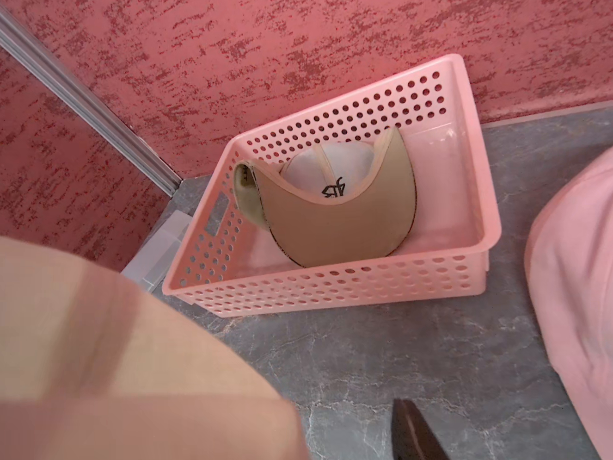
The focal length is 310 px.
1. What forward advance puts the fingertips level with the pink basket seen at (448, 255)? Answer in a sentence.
Projected onto the approach axis, the distance from the fingertips to the pink basket seen at (448, 255) comes to 135 mm.
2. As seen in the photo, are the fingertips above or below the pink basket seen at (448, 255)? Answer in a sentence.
The fingertips appear below the pink basket seen at (448, 255) in the photo.
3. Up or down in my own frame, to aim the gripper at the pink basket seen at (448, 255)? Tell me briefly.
Shift down.
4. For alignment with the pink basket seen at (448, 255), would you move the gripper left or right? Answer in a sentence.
The side of the gripper that the pink basket seen at (448, 255) is on is the right.
